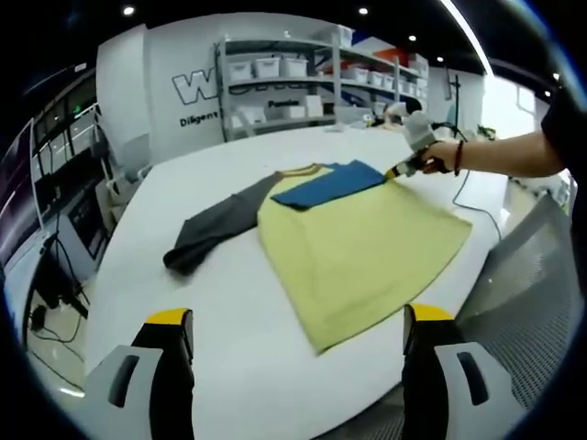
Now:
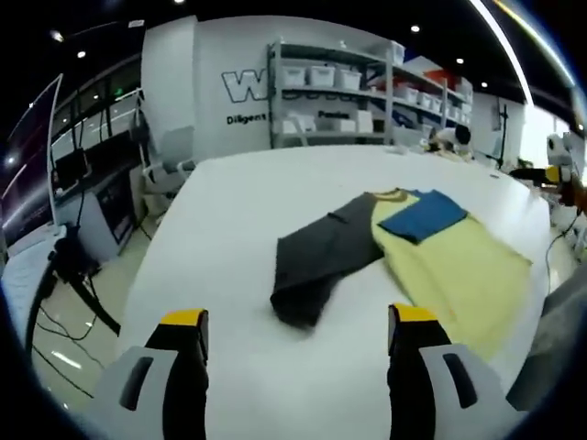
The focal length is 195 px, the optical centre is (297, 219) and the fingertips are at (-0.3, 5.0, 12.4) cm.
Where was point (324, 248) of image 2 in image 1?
[213, 222]
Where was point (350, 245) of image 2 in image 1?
[239, 217]
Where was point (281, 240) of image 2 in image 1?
[187, 221]
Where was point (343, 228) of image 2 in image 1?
[239, 204]
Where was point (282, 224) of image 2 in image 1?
[199, 206]
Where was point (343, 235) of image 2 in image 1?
[236, 209]
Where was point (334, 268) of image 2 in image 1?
[212, 235]
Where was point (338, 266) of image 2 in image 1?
[217, 233]
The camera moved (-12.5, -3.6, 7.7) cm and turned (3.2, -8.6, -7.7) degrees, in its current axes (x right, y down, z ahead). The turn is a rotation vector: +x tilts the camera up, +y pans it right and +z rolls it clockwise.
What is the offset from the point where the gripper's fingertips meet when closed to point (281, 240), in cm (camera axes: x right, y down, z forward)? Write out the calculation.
Same point in image 1: (187, 221)
Lens distortion: too large to triangulate
Estimated depth ≈ 31.1 cm
Right of the camera = (x − centre x) × depth ÷ focal length = (281 − 297) × 31.1 ÷ 195 = -2.6 cm
Down from the camera = (y − centre y) × depth ÷ focal length = (240 − 219) × 31.1 ÷ 195 = 3.3 cm
Offset = (right, down, depth) − fingertips = (-2.6, 3.3, 31.1) − (-0.3, 5.0, 12.4) = (-2.3, -1.7, 18.7) cm
Between the fingers? no
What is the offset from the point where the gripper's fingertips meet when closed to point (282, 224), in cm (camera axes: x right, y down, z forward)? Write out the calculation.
Same point in image 1: (199, 206)
Lens distortion: too large to triangulate
Estimated depth ≈ 36.5 cm
Right of the camera = (x − centre x) × depth ÷ focal length = (282 − 297) × 36.5 ÷ 195 = -2.8 cm
Down from the camera = (y − centre y) × depth ÷ focal length = (224 − 219) × 36.5 ÷ 195 = 0.9 cm
Offset = (right, down, depth) − fingertips = (-2.8, 0.9, 36.5) − (-0.3, 5.0, 12.4) = (-2.5, -4.1, 24.1) cm
Between the fingers? no
